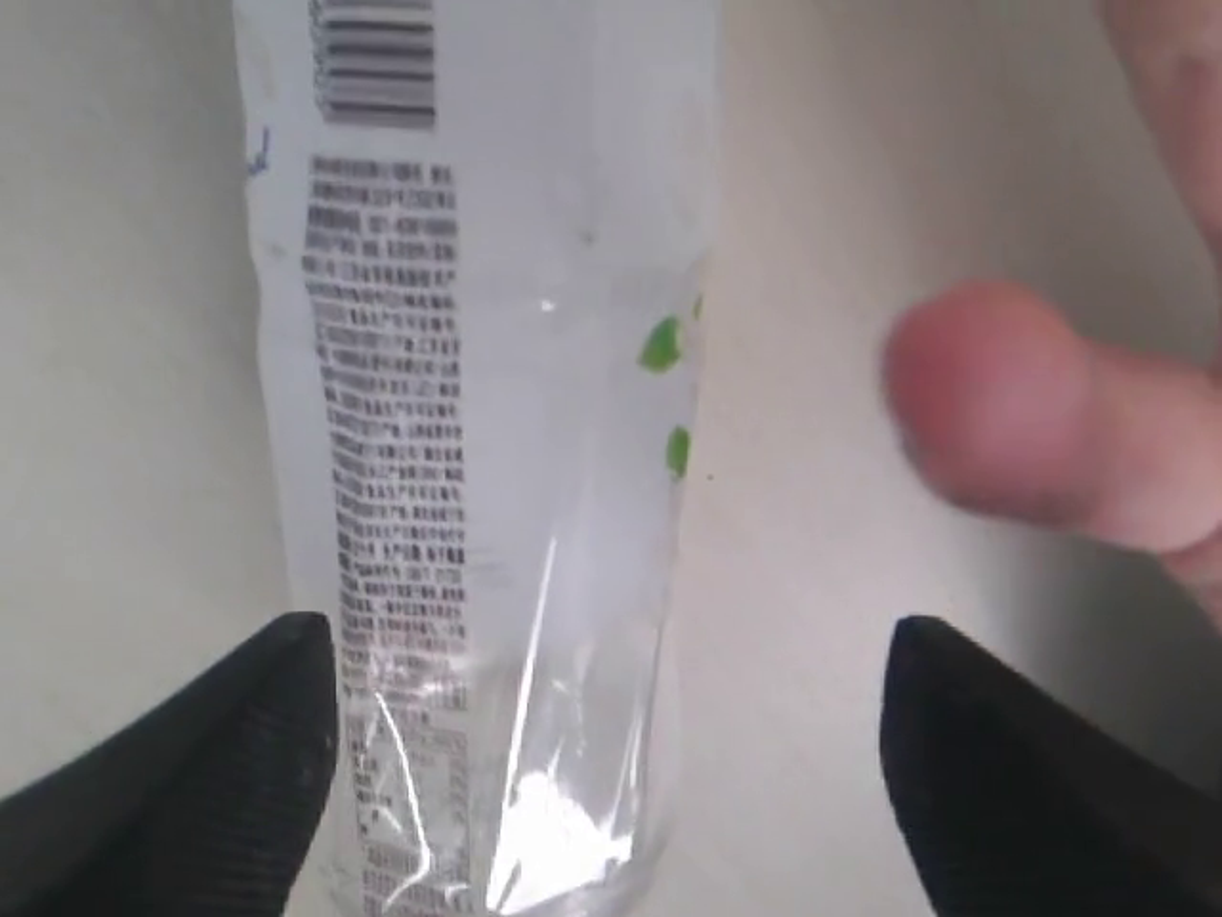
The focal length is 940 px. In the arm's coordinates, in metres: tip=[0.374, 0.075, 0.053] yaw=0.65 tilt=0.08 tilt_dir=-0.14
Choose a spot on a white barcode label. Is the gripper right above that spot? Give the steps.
White barcode label: at (375, 46)
Spot straight below the gripper: (598, 624)
Error right in the image: about -0.025 m
Error up in the image: about 0.073 m
Image right, in the arm's axes = (cos(yaw), sin(yaw)) = (cos(0.65), sin(0.65)) = (0.796, 0.605)
Image up, in the arm's axes = (-sin(yaw), cos(yaw)) = (-0.605, 0.796)
Move = error right * image right + error up * image up = -0.025 * (0.796, 0.605) + 0.073 * (-0.605, 0.796) = (-0.064, 0.043) m
New position = tip + move = (0.374, 0.075) + (-0.064, 0.043) = (0.310, 0.118) m
Distance to move = sqrt((-0.064)^2 + 0.043^2) = 0.077 m
Lined up (within 0.02 m)? 0.077 >= 0.02, so no
